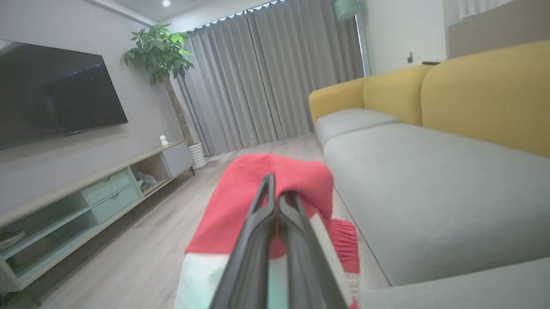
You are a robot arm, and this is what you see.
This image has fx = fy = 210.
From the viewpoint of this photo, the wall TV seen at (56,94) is 1.584 m away.
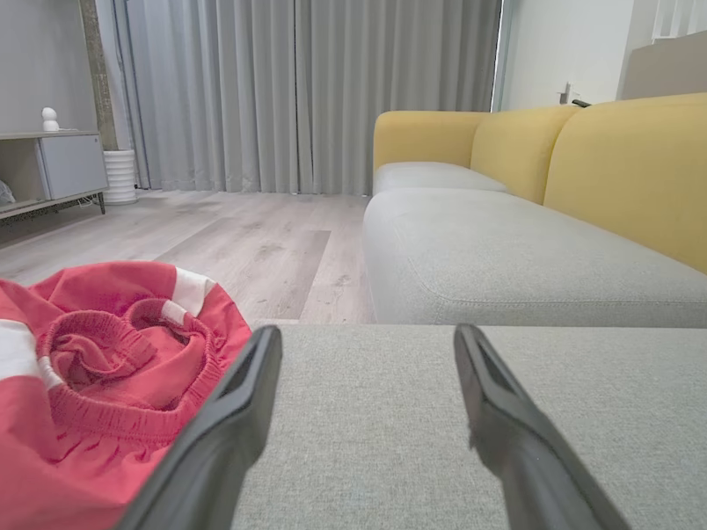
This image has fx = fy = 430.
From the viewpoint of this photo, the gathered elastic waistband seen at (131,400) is 0.250 m away.
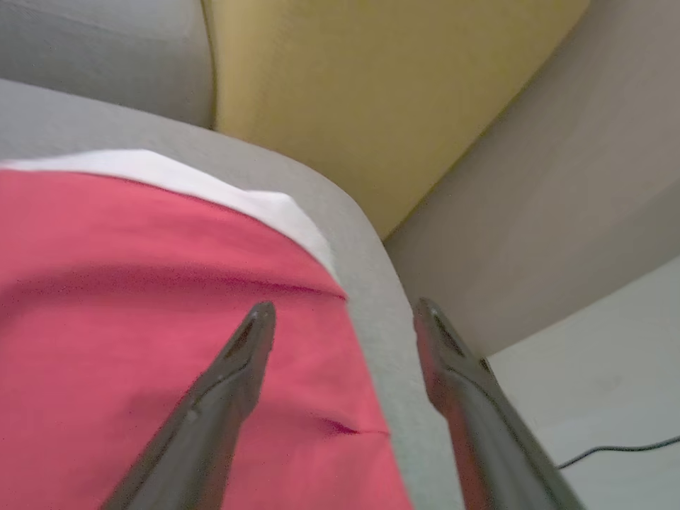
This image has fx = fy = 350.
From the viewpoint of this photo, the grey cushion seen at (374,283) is 0.253 m away.
